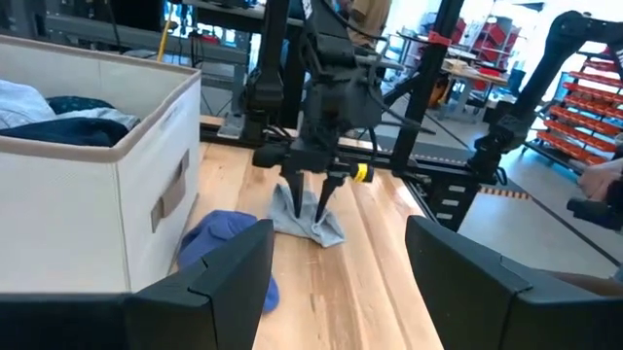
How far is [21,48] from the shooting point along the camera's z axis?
16.07 inches

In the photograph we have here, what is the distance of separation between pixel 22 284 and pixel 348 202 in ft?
1.641

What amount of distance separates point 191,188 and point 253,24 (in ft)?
3.026

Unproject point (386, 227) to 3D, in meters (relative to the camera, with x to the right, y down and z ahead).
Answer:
(0.138, 0.091, 0.597)

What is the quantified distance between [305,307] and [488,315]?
35.8 cm

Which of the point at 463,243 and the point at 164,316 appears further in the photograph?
the point at 463,243

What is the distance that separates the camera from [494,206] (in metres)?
3.148

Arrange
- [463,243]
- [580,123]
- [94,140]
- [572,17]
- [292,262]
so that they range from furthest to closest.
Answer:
[580,123]
[572,17]
[292,262]
[94,140]
[463,243]

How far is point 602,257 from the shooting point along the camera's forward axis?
261.0 centimetres

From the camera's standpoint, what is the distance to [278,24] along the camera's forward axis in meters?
0.625

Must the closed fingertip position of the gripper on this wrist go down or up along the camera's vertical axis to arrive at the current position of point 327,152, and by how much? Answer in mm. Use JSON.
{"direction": "up", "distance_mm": 56}

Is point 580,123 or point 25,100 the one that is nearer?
point 25,100

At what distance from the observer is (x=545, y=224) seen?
2992 millimetres

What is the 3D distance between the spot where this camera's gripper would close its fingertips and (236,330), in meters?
0.050

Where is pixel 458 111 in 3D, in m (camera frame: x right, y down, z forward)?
(2.470, -1.160, 5.393)

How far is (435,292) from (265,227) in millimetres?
52

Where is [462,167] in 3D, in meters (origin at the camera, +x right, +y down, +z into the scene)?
(0.437, -0.033, 0.924)

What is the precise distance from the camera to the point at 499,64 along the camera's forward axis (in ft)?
16.513

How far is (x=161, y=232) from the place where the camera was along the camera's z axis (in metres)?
0.348

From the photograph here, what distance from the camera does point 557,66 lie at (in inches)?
27.36

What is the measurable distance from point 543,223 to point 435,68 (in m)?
3.060

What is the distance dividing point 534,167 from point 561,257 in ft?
8.212

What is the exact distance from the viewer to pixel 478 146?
2.942 ft

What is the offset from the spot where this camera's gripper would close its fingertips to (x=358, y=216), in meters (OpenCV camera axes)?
(0.076, 0.053, 0.500)

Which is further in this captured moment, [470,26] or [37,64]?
[470,26]

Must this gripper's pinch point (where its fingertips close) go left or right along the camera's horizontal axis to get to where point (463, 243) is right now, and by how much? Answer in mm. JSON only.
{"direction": "right", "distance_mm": 29}

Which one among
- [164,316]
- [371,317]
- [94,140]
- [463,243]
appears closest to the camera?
[164,316]
